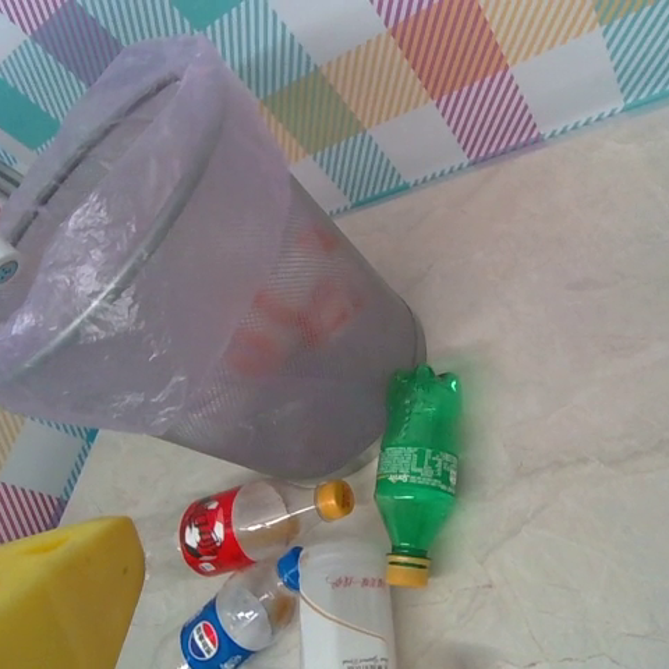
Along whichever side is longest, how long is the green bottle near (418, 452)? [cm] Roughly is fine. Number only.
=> 16
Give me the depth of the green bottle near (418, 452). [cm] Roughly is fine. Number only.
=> 40
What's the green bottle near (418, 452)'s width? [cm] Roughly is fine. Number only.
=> 6
